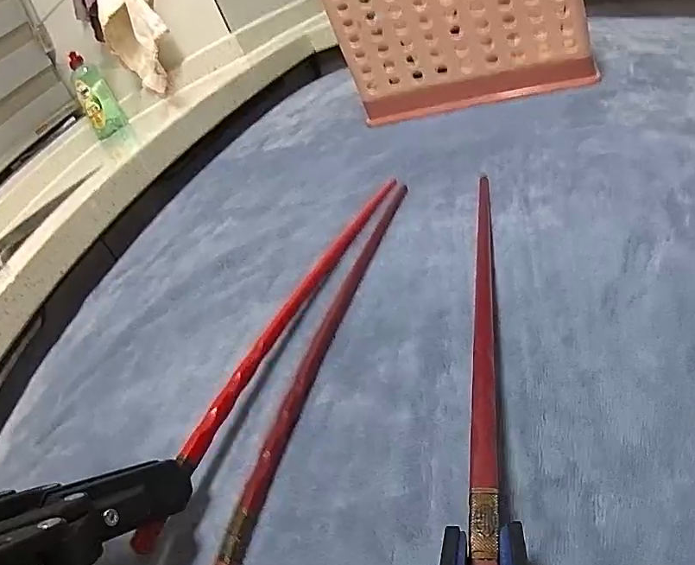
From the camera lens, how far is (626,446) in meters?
0.130

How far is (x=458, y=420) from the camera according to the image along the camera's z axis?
0.538 feet

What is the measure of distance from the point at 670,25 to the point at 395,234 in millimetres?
420

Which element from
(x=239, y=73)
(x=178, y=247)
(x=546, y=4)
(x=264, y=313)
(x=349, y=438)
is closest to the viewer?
(x=349, y=438)

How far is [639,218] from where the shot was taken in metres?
0.205

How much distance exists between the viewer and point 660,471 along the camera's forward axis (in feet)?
0.392

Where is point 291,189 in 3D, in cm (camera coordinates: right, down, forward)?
(-4.2, -6.7, 38.3)

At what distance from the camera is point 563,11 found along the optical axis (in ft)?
1.075

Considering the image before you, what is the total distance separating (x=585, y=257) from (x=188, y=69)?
95.6cm

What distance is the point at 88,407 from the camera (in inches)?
11.35

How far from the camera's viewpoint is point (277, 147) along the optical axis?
49.3 centimetres

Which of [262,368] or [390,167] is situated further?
[390,167]

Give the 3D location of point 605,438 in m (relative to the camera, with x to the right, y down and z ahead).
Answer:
(0.073, 0.043, 0.136)

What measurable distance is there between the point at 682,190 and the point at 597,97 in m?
0.143

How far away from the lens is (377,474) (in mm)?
161

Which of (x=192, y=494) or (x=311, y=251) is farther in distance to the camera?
(x=311, y=251)

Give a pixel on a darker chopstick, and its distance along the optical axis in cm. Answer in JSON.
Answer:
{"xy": [483, 349], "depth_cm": 17.1}

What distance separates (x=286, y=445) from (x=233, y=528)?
37 millimetres
